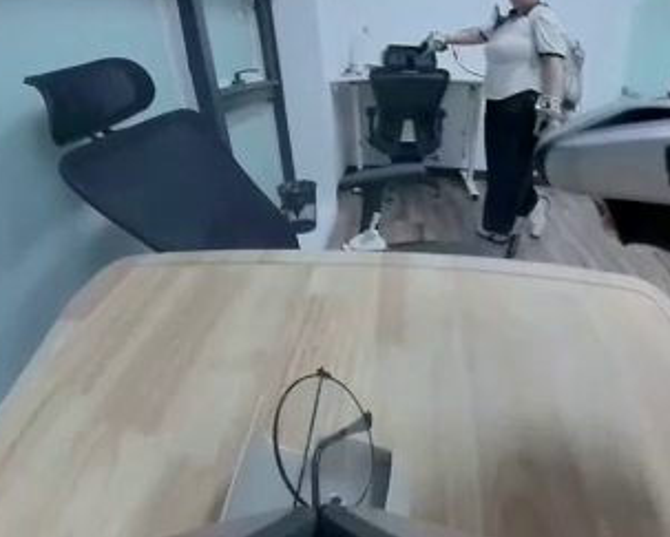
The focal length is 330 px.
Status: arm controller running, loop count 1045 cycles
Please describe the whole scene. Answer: A light wood tabletop fills the foreground, with a thin dark round frame near the gripper. Behind it are two black office chairs, a white desk against the wall, and a person in a white top and dark trousers reaching toward one of the chairs. The floor has a wood-plank look, and there is a dark-framed window or panel on the left.
Relative to the camera, is pixel x=147, y=160 farther off than pixel x=195, y=511? Yes or no? Answer: yes
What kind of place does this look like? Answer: An office-like room
Farther one, pixel x=268, y=49 or the wooden table at x=545, y=414? Answer: pixel x=268, y=49
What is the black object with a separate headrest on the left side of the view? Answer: It is an office chair.
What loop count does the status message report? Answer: 1045 cycles
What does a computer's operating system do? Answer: It manages the hardware and lets other programs run on the computer.
Which one is less deep in the scene, pixel x=259, y=144 or pixel x=432, y=193? Answer: pixel x=259, y=144
